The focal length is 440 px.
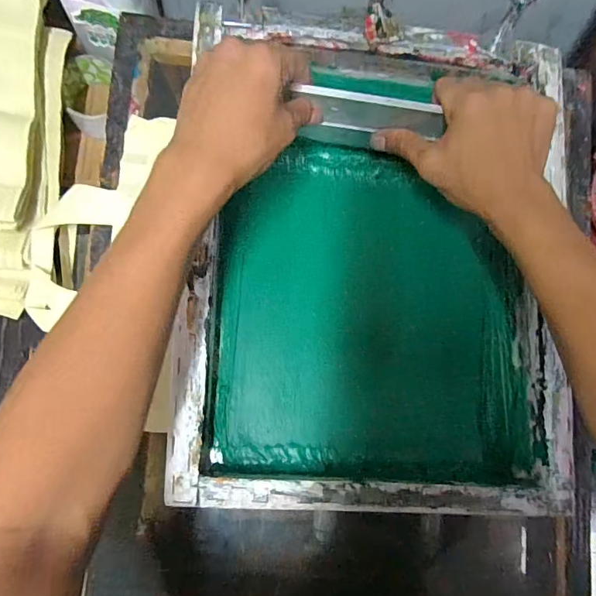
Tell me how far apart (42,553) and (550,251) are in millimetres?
354

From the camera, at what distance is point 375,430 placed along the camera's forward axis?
1.316 feet

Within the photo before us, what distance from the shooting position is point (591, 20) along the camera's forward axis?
0.559 m

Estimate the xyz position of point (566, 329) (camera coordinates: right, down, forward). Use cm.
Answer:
(18.2, 2.1, 28.7)

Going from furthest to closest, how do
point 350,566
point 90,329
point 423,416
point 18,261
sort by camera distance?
point 18,261, point 350,566, point 423,416, point 90,329

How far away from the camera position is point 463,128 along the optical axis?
1.127 ft

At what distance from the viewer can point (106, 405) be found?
246mm

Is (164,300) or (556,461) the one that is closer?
(164,300)

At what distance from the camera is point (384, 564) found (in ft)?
1.448

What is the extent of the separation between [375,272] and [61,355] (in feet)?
0.964

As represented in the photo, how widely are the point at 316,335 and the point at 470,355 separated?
0.506 ft

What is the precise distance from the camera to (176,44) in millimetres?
478

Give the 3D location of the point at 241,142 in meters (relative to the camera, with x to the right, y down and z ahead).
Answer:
(-0.036, -0.100, 0.296)

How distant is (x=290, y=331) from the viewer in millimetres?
419

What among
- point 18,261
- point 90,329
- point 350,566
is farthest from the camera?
point 18,261

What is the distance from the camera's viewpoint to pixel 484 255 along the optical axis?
43.3 cm

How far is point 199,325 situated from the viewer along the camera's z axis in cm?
37.1

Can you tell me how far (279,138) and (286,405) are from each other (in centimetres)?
22.5

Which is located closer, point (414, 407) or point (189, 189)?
point (189, 189)

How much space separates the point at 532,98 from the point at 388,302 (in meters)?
0.203

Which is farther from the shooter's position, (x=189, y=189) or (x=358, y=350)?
(x=358, y=350)

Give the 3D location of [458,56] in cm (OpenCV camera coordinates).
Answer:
(15.5, -23.0, 43.5)

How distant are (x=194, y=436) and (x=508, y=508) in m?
0.276
